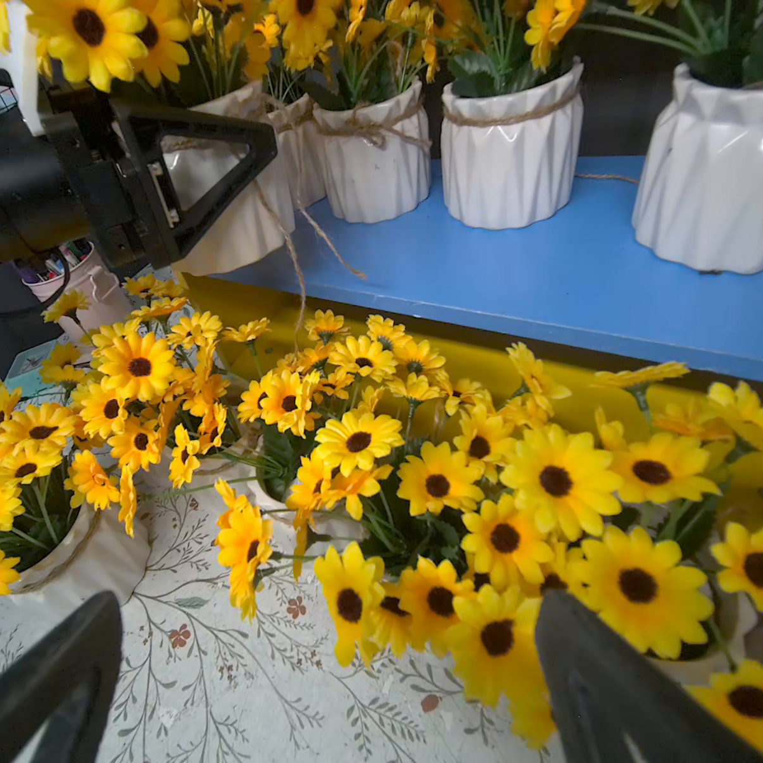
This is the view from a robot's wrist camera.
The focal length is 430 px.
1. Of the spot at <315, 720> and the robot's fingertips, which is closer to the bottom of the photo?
The spot at <315, 720> is nearer the bottom of the photo than the robot's fingertips.
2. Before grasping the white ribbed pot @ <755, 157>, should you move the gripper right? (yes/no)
Yes
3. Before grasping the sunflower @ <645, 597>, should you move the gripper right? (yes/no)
Yes
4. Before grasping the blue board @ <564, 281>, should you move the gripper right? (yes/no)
Yes
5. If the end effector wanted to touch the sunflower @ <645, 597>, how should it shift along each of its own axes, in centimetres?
You'd move 11.1 cm to the right, 4.8 cm down and 4.3 cm forward.
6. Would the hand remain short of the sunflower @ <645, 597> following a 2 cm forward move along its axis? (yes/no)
Yes
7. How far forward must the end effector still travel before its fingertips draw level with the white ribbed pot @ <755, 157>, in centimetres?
Close to 15.5 cm.
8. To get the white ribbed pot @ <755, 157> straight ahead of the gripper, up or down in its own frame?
Move up.
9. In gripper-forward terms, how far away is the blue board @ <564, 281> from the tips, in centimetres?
About 19.2 cm along the axis.
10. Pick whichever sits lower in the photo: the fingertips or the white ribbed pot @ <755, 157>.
In the photo, the fingertips appear lower than the white ribbed pot @ <755, 157>.
